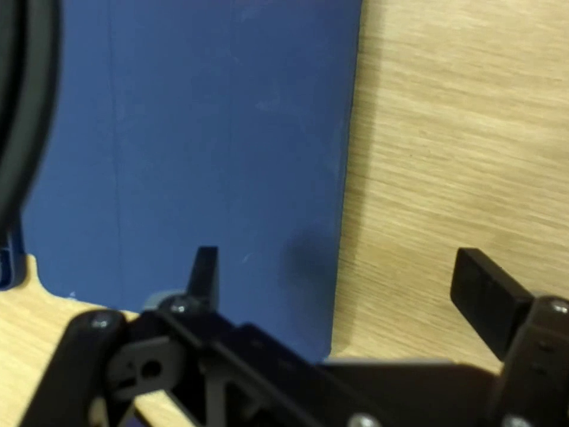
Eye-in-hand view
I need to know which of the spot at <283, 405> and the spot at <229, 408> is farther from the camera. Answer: The spot at <229, 408>.
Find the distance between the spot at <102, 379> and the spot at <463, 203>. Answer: About 16.9 cm.
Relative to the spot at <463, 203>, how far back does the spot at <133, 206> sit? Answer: About 3.4 cm.
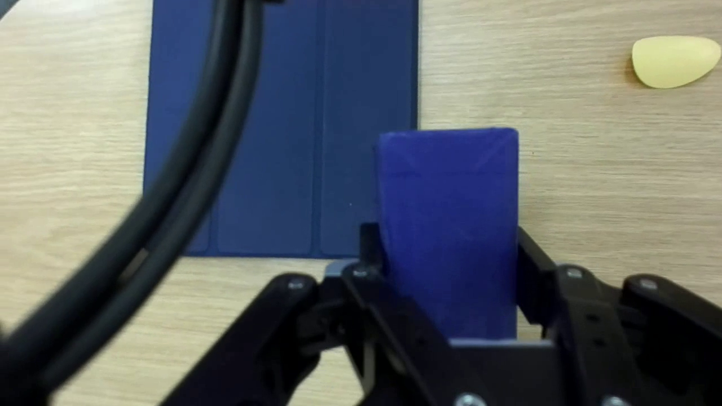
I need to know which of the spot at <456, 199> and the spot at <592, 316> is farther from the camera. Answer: The spot at <456, 199>.
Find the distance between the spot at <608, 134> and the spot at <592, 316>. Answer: About 21.4 cm.
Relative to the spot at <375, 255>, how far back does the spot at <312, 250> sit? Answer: About 14.2 cm.
